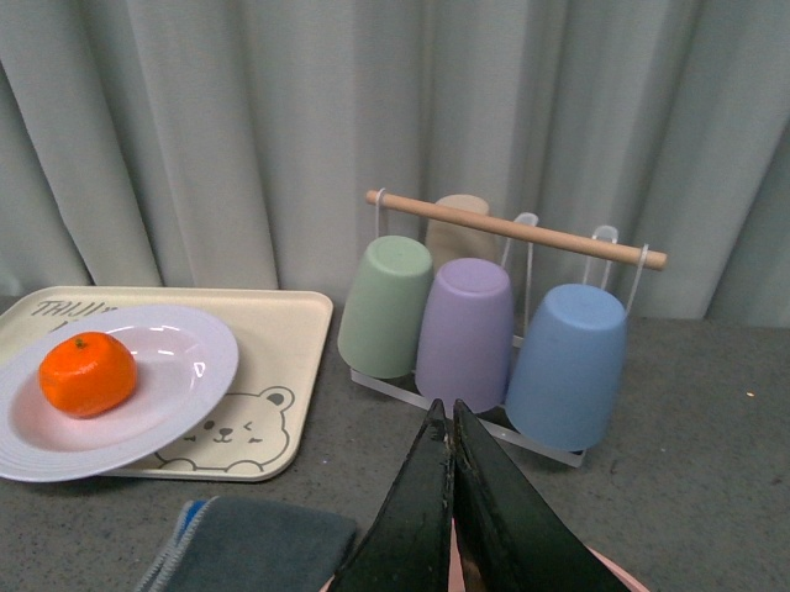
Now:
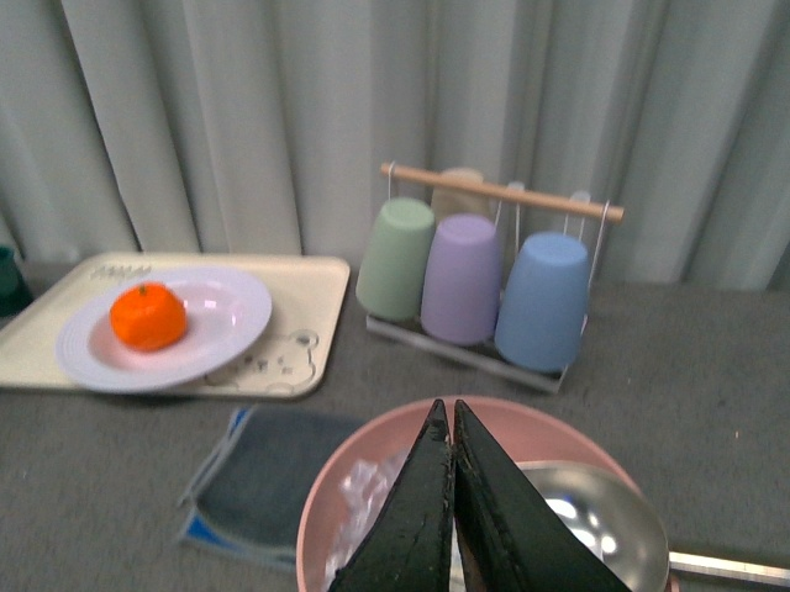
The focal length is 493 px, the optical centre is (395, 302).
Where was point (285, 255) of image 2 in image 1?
[257, 291]
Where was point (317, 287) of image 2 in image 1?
[294, 330]
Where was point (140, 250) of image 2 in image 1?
[90, 282]
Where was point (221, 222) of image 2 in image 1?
[183, 251]
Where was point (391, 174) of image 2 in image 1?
[379, 202]
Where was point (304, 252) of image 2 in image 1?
[280, 284]
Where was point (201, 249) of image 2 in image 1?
[162, 280]
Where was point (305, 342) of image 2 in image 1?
[278, 401]
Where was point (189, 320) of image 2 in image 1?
[140, 372]
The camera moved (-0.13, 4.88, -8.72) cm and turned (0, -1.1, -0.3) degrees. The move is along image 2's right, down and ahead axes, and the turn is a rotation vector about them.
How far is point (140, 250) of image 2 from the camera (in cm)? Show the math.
Same point in image 1: (90, 282)
Lens distortion: small
Corrected for the turn = (90, 282) rotated by (0, 1.1, 0.3) degrees = (103, 281)
Disparity in x = 103 - 140 = -37 px
Pixels from centre = 103 - 395 = -292 px
Depth = (focal length · move right - pixels from centre · move ahead) / disparity = (493 · (-0.13) - (-292) · (-8.72)) / (-37) = (-64.09 - 2546.24) / (-37) = -2610.33 / (-37) = 70.5 cm
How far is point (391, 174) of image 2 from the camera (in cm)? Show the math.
Same point in image 1: (379, 202)
Lens distortion: small
Corrected for the turn = (379, 202) rotated by (0, 1.1, 0.3) degrees = (389, 202)
Disparity in y = 202 - 174 = 28 px
Pixels from centre = 202 - 302 = -100 px
Depth = (focal length · move down - pixels from centre · move ahead) / disparity = (493 · 4.88 - (-100) · (-8.72)) / 28 = (2405.84 - 872) / 28 = 1533.84 / 28 = 54.8 cm
